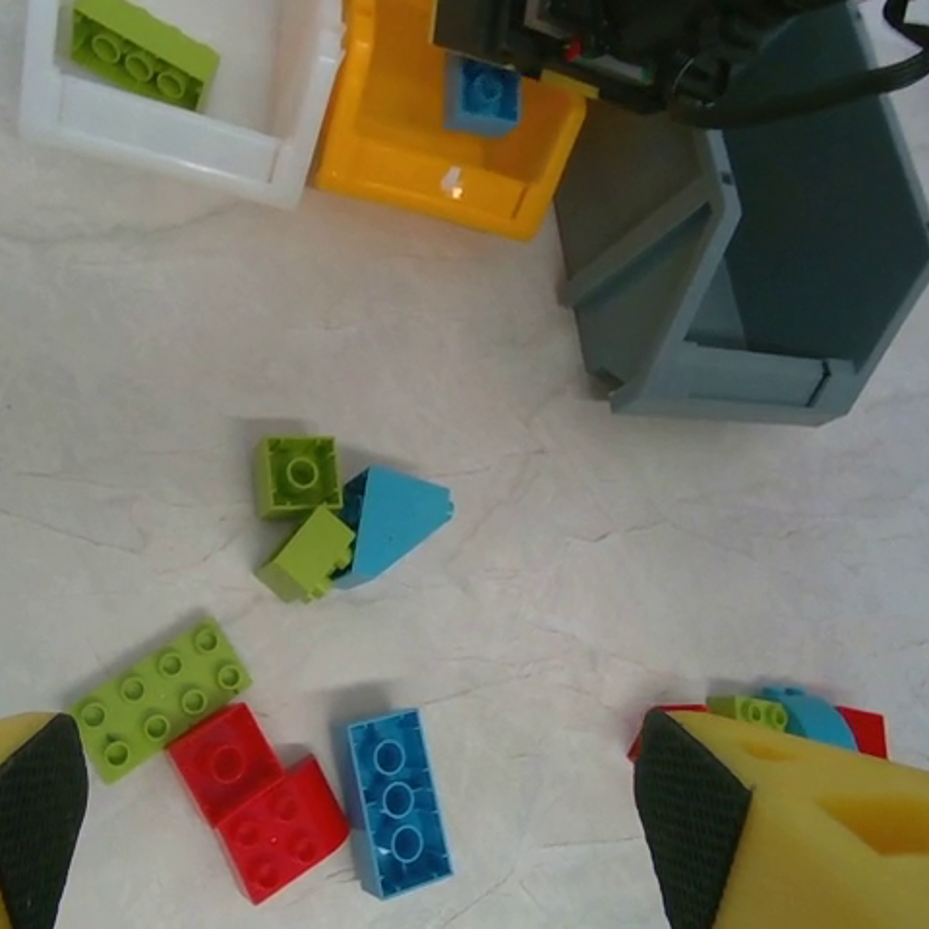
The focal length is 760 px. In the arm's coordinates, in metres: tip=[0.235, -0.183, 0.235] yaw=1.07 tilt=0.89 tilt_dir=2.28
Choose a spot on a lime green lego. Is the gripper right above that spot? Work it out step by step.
Lime green lego: pixel (192, 678)
Where the gripper would land: (128, 754)
Gap right in the image ≈ 0.022 m
Gap up in the image ≈ 0.027 m
Image right, in the arm's axes = (cos(yaw), sin(yaw)) = (cos(1.07), sin(1.07)) = (0.480, 0.877)
Image up, in the arm's axes = (-sin(yaw), cos(yaw)) = (-0.877, 0.480)
Move = gap right · image right + gap up · image up = 0.022 · (0.480, 0.877) + 0.027 · (-0.877, 0.480) = (-0.013, 0.032) m
Target = tip + move = (0.235, -0.183) + (-0.013, 0.032) = (0.222, -0.151) m
Length of the move = √((-0.013)² + 0.032²) = 0.035 m
Lined up (within 0.02 m)? 0.035 ≥ 0.02, so no
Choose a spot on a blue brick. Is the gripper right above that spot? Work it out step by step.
Blue brick: pixel (397, 842)
Where the gripper would land: (128, 754)
Gap right in the image ≈ 0.103 m
Gap up in the image ≈ -0.034 m
Image right, in the arm's axes = (cos(yaw), sin(yaw)) = (cos(1.07), sin(1.07)) = (0.480, 0.877)
Image up, in the arm's axes = (-sin(yaw), cos(yaw)) = (-0.877, 0.480)
Move = gap right · image right + gap up · image up = 0.103 · (0.480, 0.877) + (-0.034) · (-0.877, 0.480) = (0.079, 0.074) m
Target = tip + move = (0.235, -0.183) + (0.079, 0.074) = (0.314, -0.109) m
Length of the move = √(0.079² + 0.074²) = 0.108 m
Lined up (within 0.02 m)? 0.108 ≥ 0.02, so no
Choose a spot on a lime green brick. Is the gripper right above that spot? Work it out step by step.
Lime green brick: pixel (299, 571)
Where the gripper would land: (128, 754)
Gap right in the image ≈ 0.055 m
Gap up in the image ≈ 0.066 m
Image right, in the arm's axes = (cos(yaw), sin(yaw)) = (cos(1.07), sin(1.07)) = (0.480, 0.877)
Image up, in the arm's axes = (-sin(yaw), cos(yaw)) = (-0.877, 0.480)
Move = gap right · image right + gap up · image up = 0.055 · (0.480, 0.877) + 0.066 · (-0.877, 0.480) = (-0.031, 0.080) m
Target = tip + move = (0.235, -0.183) + (-0.031, 0.080) = (0.204, -0.103) m
Length of the move = √((-0.031)² + 0.080²) = 0.086 m
Lined up (within 0.02 m)? 0.086 ≥ 0.02, so no
